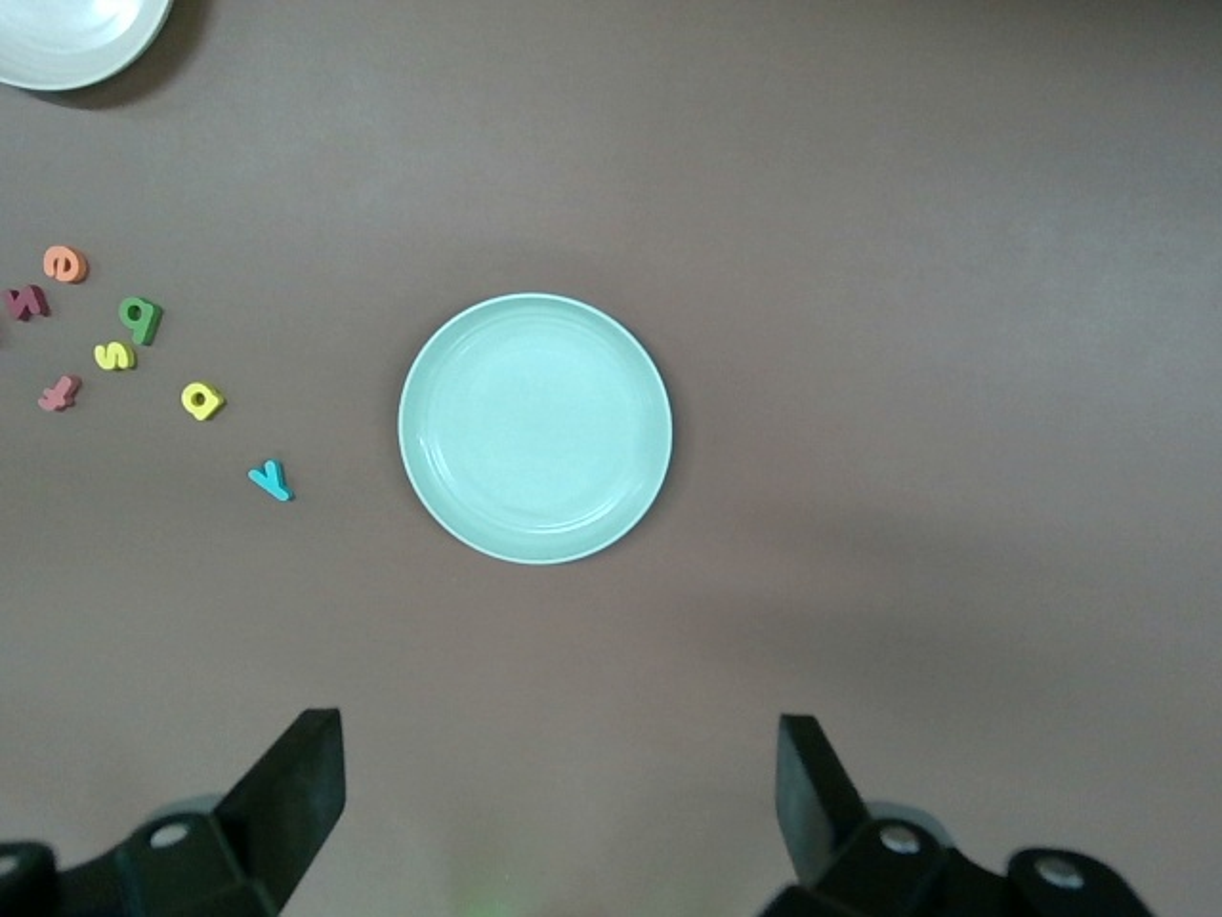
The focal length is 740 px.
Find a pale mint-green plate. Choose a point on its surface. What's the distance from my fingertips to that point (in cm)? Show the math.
Where the fingertips would meet: pixel (567, 730), depth ≈ 16.4 cm
Pale mint-green plate: pixel (531, 409), depth ≈ 55.3 cm
Ahead = object depth − fingertip depth = 55.3 − 16.4 = 38.9 cm
Right of the fingertips ≈ -5.2 cm
Down from the fingertips ≈ -9.8 cm
Distance = √(ahead² + right² + down²) = √(38.9² + (-5.2)² + (-9.8)²) = 40.5 cm
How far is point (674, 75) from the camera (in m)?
0.507
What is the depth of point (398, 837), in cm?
63.9
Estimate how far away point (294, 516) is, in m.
0.582
